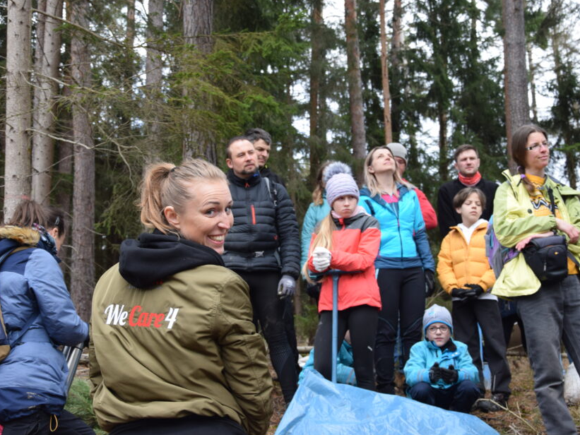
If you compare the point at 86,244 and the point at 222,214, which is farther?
the point at 86,244

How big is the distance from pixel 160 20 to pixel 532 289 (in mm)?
13407

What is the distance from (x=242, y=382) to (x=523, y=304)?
7.86 ft

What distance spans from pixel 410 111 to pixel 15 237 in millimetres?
14423

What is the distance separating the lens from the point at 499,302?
6334 mm

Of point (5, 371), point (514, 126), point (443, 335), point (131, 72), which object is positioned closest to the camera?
point (5, 371)

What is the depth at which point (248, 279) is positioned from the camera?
5.19m

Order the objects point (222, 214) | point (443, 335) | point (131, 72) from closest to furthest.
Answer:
1. point (222, 214)
2. point (443, 335)
3. point (131, 72)

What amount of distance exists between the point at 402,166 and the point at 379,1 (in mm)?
10633

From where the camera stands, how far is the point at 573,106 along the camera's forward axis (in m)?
17.4

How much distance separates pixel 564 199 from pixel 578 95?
577 inches

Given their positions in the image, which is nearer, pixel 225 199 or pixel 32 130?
pixel 225 199

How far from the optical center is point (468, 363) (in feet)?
17.3

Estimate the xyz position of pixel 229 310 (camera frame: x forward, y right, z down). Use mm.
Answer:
(2087, -198, 307)

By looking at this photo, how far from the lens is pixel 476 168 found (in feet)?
21.7

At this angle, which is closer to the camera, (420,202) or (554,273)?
(554,273)

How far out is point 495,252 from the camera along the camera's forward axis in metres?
4.30

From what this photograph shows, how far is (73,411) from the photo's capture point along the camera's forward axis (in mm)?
5160

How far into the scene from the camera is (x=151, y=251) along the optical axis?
212 centimetres

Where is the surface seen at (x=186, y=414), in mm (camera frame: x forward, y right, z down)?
(2043, -333, 635)

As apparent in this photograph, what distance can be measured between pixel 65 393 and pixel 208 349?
1953mm

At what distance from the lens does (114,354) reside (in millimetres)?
2144

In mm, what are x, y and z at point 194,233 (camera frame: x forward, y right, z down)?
(2340, -354, 59)
